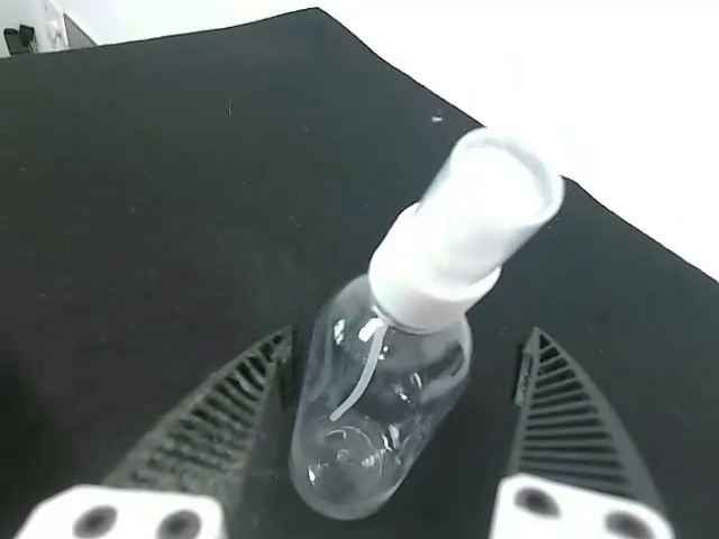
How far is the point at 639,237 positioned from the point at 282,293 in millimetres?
228

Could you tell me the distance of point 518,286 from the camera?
26.8cm

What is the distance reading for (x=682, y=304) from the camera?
0.280 m

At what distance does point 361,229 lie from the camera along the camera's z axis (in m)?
0.274

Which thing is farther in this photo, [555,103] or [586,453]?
[555,103]

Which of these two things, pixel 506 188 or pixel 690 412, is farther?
pixel 690 412

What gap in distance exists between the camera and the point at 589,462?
0.085 meters

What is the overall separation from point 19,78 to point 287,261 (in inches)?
8.64

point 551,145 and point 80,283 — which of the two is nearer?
point 80,283

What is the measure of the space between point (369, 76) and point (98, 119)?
196 millimetres

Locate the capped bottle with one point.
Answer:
(378,439)

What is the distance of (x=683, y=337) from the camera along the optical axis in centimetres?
26.4

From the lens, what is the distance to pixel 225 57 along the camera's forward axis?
14.69 inches

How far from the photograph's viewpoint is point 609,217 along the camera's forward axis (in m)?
0.325

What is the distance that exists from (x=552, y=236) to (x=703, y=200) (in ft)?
0.338

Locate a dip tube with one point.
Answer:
[357,376]

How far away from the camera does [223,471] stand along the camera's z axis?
0.089 metres

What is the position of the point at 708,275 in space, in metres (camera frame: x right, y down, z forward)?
(0.210, 0.007, 0.302)

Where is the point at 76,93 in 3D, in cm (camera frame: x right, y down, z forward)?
(-17.0, -10.5, 31.5)
